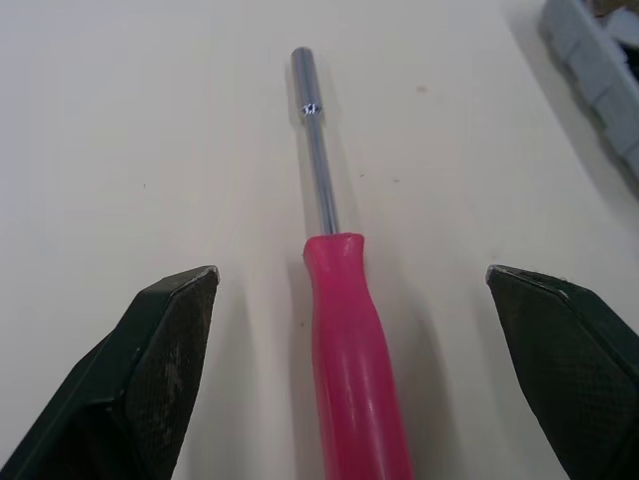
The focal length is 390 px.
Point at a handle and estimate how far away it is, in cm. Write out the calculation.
Location: (348, 340)
Edges: (313, 364), (388, 355)
Size in the image = sqrt((388 - 313)^2 + (364 - 355)^2) = 76 px
Actual size ≈ 2.0 cm
Distance = focal length * actual size / size in the image = 390 * 2.0 / 76 = 10.3 cm
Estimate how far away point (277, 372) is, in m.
0.12
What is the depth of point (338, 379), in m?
0.10
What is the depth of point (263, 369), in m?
0.12
